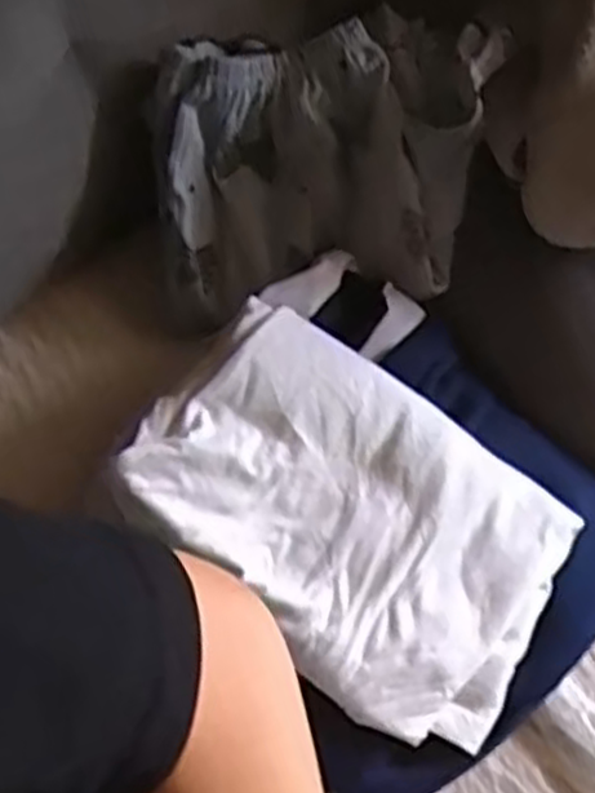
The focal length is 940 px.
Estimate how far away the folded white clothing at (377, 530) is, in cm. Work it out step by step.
Edges: (161, 400), (516, 670)
Real size: about 24.1 cm
Size in pixels = sqrt((516 - 161)^2 + (670 - 400)^2) = 446 px
Depth = focal length * real size / size in pixels = 940 * 24.1 / 446 = 50.8 cm
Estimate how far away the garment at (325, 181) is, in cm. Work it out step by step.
Edges: (151, 132), (480, 132)
Real size: about 22.2 cm
Size in pixels = 480 - 151 = 329 px
Depth = focal length * real size / size in pixels = 940 * 22.2 / 329 = 63.4 cm
